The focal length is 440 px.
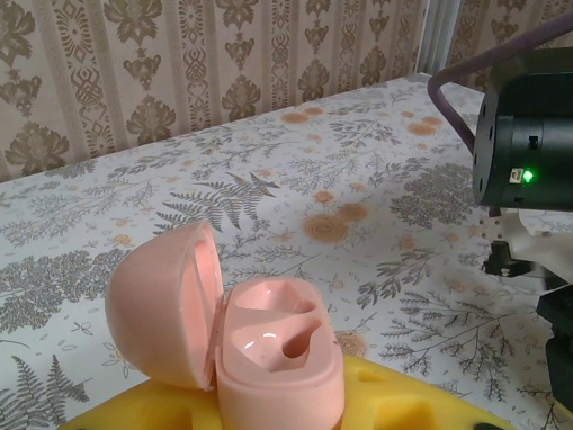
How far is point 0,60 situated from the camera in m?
0.436

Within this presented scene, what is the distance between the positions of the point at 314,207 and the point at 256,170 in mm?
99

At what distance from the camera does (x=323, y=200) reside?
472mm

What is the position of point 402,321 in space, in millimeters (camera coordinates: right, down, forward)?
(89, 82, 340)

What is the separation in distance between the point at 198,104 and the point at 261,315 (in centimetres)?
56.2

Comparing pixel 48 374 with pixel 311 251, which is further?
pixel 311 251

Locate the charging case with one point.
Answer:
(275, 369)

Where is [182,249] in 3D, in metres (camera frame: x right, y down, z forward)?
(-0.018, 0.006, 0.075)

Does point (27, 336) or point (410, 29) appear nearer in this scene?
point (27, 336)

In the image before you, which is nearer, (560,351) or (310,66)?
(560,351)

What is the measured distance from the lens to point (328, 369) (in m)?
0.064

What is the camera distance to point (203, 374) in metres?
0.068

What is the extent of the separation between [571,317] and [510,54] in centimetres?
13.4

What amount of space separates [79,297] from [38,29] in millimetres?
292

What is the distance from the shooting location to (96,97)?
1.683 ft

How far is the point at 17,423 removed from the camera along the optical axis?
0.854ft

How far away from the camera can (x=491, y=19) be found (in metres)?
0.762

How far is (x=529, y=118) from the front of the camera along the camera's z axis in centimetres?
18.7
